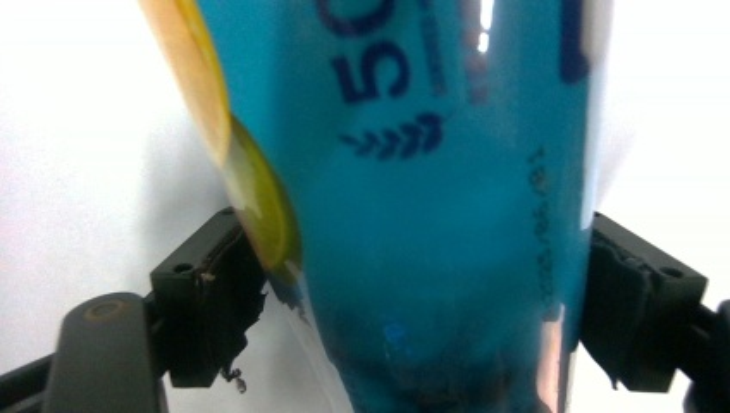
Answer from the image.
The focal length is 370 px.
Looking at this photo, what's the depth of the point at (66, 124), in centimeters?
7.7 centimeters
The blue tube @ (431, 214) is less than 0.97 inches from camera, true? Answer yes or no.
no
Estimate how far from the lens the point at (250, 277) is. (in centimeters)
7.9 centimeters
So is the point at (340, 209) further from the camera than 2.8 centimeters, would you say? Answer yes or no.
yes
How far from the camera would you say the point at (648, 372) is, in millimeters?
68 millimeters
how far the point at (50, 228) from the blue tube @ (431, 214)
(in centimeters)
8.9 centimeters
